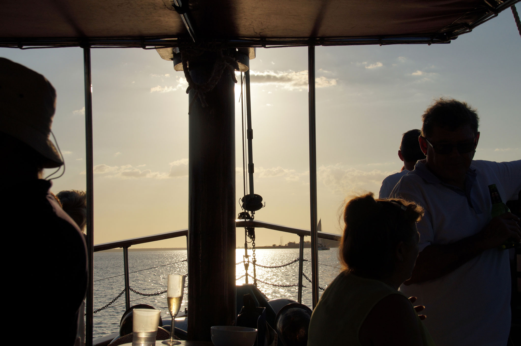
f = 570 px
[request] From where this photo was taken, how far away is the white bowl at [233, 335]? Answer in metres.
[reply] The white bowl at [233, 335] appears at a camera distance of 1.585 m.
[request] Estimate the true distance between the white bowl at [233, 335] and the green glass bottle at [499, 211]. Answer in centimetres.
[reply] The direct distance between the white bowl at [233, 335] and the green glass bottle at [499, 211] works out to 96.1 cm.
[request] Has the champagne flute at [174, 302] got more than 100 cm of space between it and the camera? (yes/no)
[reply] yes
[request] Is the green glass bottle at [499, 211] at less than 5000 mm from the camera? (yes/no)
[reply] yes
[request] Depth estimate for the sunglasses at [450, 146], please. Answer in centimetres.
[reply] The camera is separated from the sunglasses at [450, 146] by 187.7 cm.
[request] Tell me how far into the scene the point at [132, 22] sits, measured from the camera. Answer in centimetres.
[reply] The point at [132, 22] has a depth from the camera of 201.0 cm.
